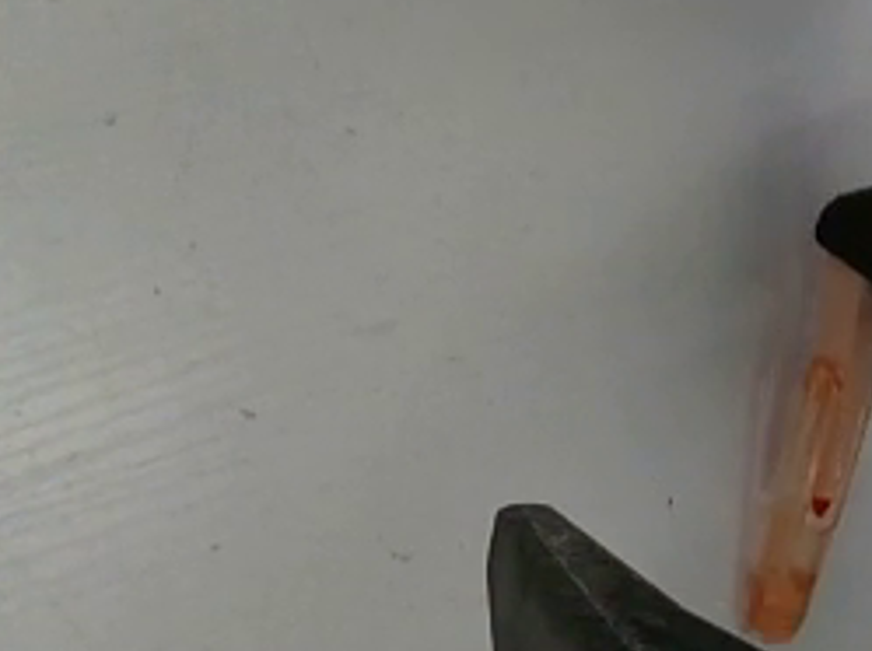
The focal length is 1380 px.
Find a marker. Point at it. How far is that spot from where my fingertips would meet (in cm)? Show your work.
Where the fingertips would meet: pixel (211, 532), depth ~ 14.9 cm
Marker: pixel (814, 453), depth ~ 37.3 cm
Forward = object depth - fingertip depth = 37.3 - 14.9 = 22.4 cm
Right of the fingertips ~ 15.6 cm
Down from the fingertips ~ 0.4 cm
Straight-line distance = sqrt(forward**2 + right**2 + down**2) = sqrt(22.4**2 + 15.6**2 + 0.4**2) = 27.3 cm
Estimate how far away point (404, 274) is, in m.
0.31
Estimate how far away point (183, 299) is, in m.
0.28
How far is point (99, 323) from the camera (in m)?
0.27
